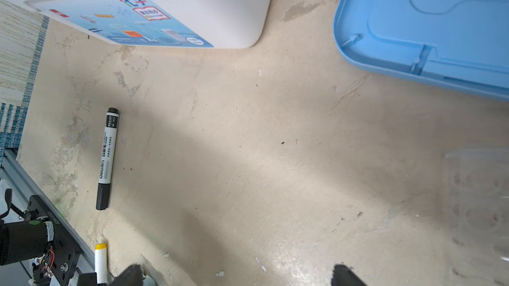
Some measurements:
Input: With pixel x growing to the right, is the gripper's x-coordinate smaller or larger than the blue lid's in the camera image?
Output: Smaller.
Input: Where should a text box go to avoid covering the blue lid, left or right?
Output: Left.
